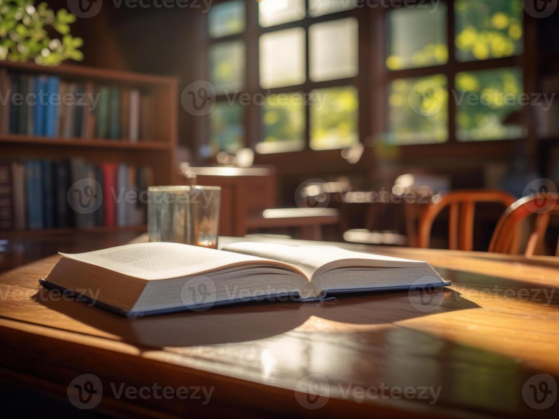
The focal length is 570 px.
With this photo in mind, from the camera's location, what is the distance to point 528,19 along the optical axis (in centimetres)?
479

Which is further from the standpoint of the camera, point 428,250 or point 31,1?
point 31,1

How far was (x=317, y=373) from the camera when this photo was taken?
38 cm

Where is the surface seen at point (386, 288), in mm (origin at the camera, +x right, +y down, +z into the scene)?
(133, 98, 708)

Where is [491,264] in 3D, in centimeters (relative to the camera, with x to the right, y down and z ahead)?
(37, 10, 100)

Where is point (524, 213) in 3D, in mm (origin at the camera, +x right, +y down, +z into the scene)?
(587, 9, 1379)

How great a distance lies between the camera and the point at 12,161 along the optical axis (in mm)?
2283

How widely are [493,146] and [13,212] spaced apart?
4125 millimetres

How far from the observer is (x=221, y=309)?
58cm

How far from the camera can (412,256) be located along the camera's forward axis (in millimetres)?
1093

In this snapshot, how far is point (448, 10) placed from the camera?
17.4ft

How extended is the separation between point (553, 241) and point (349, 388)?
161 inches

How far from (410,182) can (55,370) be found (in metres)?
3.95

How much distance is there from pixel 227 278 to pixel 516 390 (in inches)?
12.8

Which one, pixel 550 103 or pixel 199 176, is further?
pixel 550 103

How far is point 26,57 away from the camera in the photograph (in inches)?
97.6

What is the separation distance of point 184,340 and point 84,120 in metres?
2.34

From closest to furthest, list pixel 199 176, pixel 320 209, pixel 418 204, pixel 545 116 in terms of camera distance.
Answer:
1. pixel 199 176
2. pixel 418 204
3. pixel 320 209
4. pixel 545 116

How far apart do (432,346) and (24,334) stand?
342 mm

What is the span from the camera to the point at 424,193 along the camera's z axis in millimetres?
3087

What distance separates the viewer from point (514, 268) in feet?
3.15

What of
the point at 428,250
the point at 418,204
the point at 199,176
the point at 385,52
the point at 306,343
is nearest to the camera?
the point at 306,343

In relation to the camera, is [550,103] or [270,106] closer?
[550,103]
